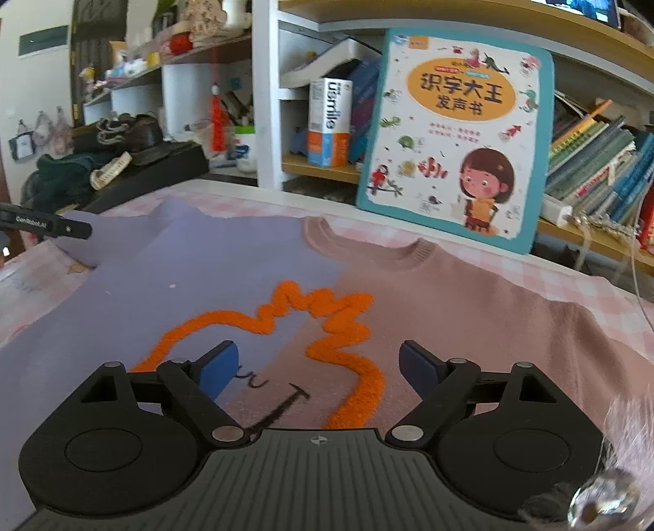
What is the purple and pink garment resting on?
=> It is lying on a table covered with a pink and white checked cloth.
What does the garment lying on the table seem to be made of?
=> It seems to be made of soft knitted fabric.
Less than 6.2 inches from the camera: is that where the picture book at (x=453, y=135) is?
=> No.
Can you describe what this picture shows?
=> A black two-fingered gripper is held over a purple and pink sweater with fuzzy orange trim on a checked tablecloth, with shelves of books and a colorful children's board behind it.
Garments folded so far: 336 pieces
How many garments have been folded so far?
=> 336 pieces
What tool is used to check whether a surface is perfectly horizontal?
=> A spirit level
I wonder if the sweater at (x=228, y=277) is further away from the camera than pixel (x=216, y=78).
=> No.
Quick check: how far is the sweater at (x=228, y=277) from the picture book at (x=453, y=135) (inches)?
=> 12.3
